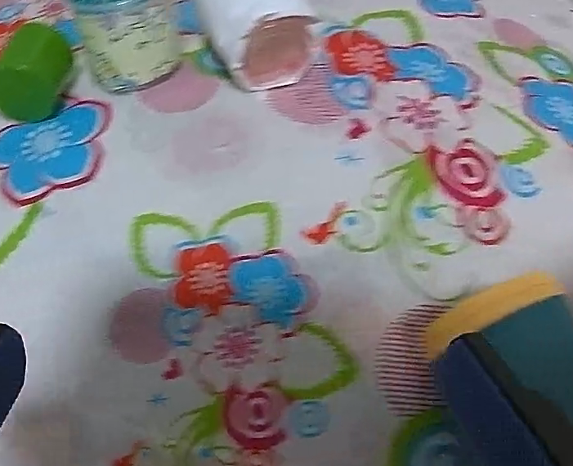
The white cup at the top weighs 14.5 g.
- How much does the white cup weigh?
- The white cup weighs 14.5 g.
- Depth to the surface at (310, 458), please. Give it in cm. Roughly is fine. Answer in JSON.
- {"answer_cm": 20}
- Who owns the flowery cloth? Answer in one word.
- Unknown
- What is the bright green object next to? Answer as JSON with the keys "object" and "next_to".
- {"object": "bright green object", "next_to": "patterned cup"}
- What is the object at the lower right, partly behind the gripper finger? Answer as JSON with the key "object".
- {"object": "teal cup with a yellow rim"}
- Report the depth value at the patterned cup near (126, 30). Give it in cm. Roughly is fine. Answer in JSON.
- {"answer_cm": 27}
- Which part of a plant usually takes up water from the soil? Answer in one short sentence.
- The roots usually take up water from the soil.
